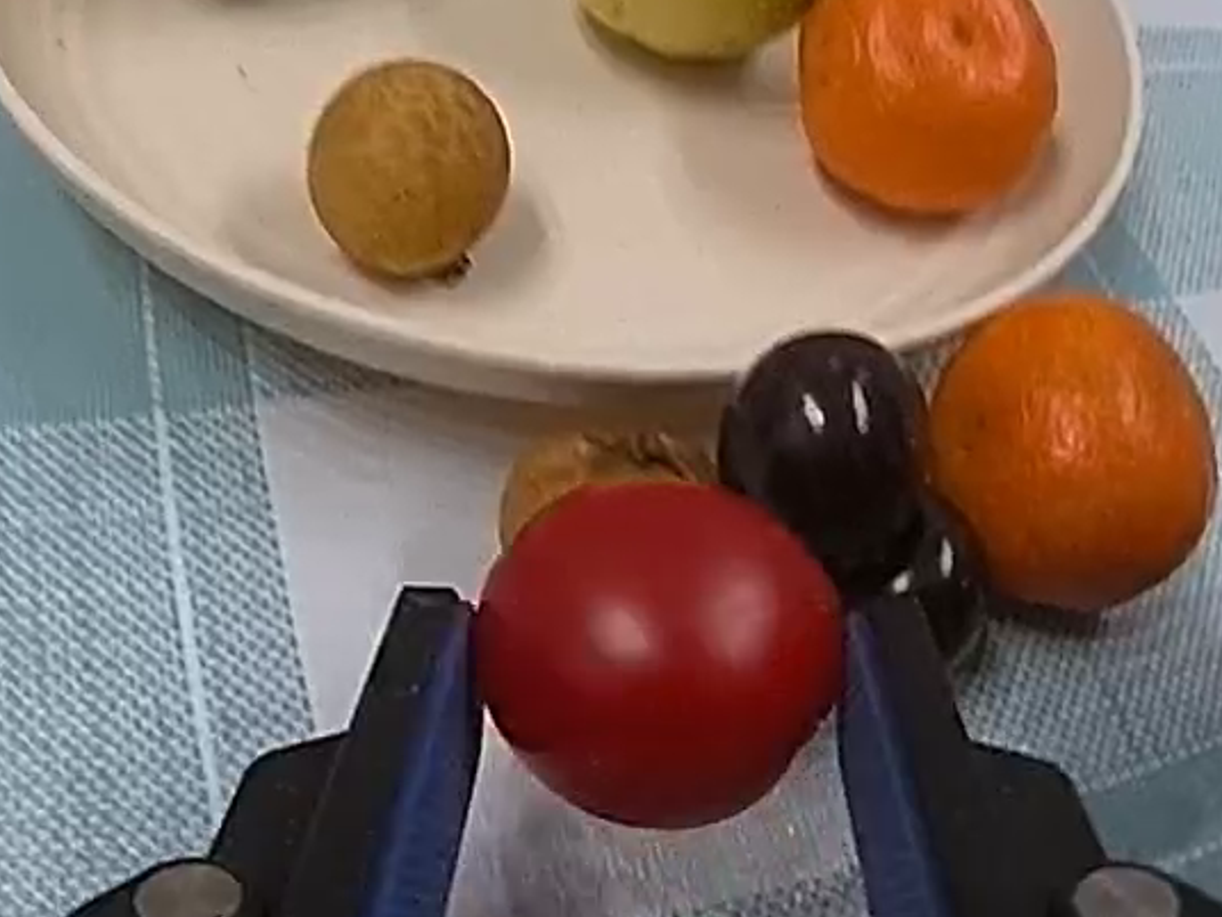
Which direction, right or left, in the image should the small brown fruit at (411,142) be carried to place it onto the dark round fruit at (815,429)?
Right
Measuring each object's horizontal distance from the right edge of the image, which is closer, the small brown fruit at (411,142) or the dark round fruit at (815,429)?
The dark round fruit
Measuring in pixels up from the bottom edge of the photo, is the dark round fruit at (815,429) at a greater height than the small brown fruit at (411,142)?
No
